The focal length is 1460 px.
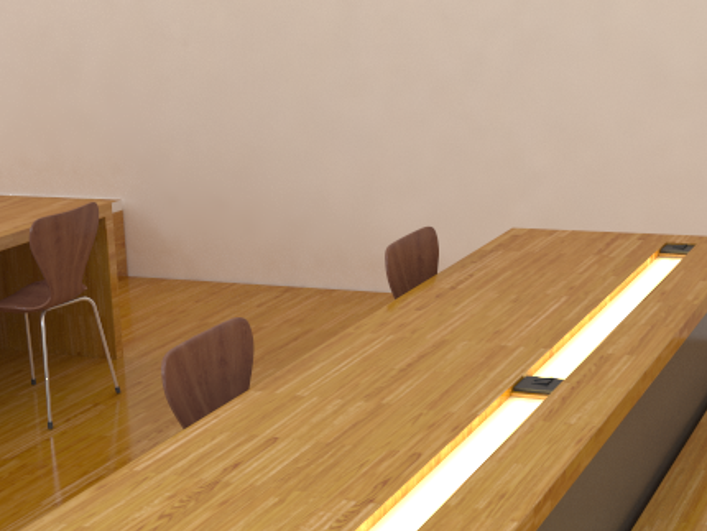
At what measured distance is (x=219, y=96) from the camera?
6635 mm

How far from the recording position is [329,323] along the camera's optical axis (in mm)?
6002

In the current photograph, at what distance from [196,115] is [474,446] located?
13.8ft

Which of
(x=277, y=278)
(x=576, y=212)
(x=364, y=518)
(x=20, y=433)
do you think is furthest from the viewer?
(x=277, y=278)

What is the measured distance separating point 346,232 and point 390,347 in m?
3.19

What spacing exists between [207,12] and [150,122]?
0.60 meters

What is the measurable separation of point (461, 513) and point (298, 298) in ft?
13.5

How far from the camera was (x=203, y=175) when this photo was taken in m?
6.76

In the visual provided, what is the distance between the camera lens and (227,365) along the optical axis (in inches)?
129

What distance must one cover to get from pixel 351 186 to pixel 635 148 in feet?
4.21

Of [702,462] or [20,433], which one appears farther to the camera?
[20,433]

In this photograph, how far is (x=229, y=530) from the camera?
2326mm

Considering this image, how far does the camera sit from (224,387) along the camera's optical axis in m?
3.25

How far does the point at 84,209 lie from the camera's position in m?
4.89

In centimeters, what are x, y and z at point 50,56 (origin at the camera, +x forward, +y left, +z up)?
(696, 144, 99)

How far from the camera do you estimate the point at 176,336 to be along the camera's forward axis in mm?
5891

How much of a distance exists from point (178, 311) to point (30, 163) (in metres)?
1.37

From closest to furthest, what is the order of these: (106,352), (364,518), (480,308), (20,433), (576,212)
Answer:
(364,518)
(480,308)
(20,433)
(106,352)
(576,212)

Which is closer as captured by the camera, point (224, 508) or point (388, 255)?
point (224, 508)

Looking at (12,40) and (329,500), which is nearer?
(329,500)

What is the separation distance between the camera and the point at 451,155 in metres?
6.25

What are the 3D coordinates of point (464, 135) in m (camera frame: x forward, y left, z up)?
(6.20, -0.47, 0.55)

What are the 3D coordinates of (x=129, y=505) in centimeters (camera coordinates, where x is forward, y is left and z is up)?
(245, 38, -41)
